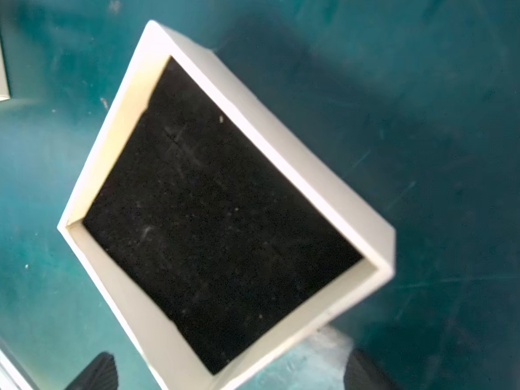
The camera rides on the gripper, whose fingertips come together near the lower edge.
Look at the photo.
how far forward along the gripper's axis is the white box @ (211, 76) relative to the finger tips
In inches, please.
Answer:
1.3 in
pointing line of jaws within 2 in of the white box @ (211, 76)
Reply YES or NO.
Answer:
NO
